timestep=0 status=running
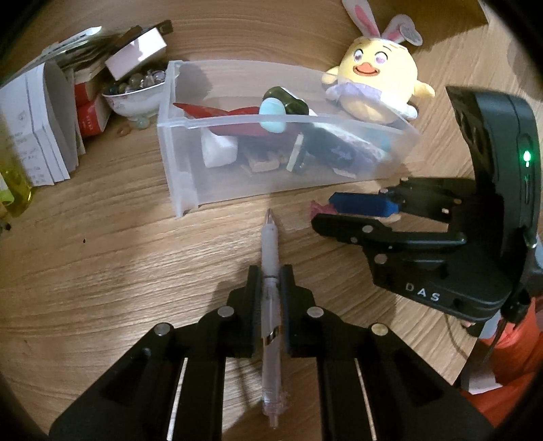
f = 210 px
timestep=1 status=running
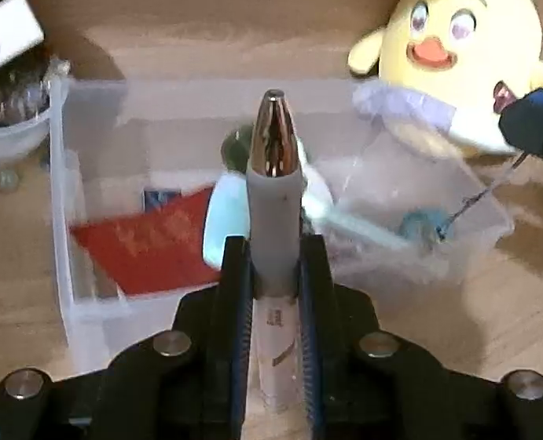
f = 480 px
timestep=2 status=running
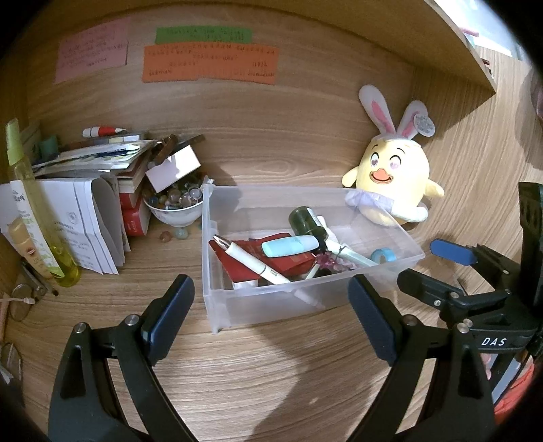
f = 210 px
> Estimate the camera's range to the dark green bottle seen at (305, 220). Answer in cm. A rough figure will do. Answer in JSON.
{"value_cm": 28}
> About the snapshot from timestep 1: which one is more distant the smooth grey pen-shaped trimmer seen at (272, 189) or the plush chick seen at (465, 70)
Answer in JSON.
{"value": "plush chick"}
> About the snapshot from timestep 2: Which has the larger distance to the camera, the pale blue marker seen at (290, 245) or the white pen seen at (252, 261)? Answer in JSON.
{"value": "pale blue marker"}
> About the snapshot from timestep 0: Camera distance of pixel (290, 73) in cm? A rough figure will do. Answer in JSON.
{"value_cm": 23}
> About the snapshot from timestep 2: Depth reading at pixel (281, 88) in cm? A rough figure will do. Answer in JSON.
{"value_cm": 29}
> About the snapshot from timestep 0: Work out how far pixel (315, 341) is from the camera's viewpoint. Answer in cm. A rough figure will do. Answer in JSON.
{"value_cm": 7}
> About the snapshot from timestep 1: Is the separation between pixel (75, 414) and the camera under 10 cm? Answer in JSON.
{"value": true}
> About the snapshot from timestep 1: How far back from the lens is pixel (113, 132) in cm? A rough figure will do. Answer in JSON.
{"value_cm": 31}
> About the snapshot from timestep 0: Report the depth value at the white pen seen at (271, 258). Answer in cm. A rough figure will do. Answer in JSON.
{"value_cm": 13}
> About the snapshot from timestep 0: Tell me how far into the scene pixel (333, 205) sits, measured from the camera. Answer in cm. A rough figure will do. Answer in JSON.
{"value_cm": 18}
